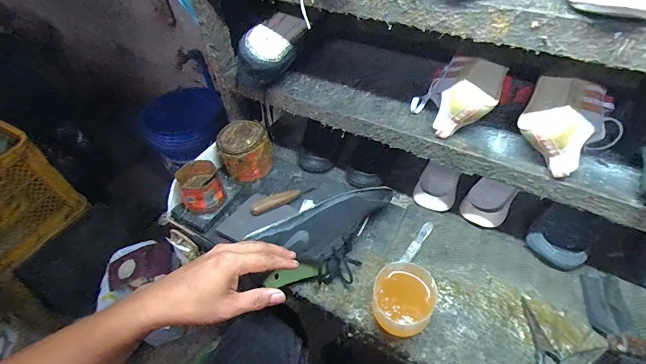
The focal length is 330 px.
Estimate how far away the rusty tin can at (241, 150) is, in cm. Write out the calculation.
Edge pixels: (244, 120), (244, 182)
Actual span ~ 13.8 cm
Span in pixels = 182 - 120 = 62 px
Depth = focal length * actual span / span in pixels = 330 * 13.8 / 62 = 73.5 cm
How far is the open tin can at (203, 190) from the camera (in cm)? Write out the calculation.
Edge pixels: (194, 160), (206, 213)
Actual span ~ 11.1 cm
Span in pixels = sqrt((206 - 194)**2 + (213 - 160)**2) = 54 px
Depth = focal length * actual span / span in pixels = 330 * 11.1 / 54 = 67.8 cm
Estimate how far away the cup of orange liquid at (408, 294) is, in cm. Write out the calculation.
Edge pixels: (403, 261), (403, 337)
Actual span ~ 11.5 cm
Span in pixels = 337 - 261 = 76 px
Depth = focal length * actual span / span in pixels = 330 * 11.5 / 76 = 49.9 cm
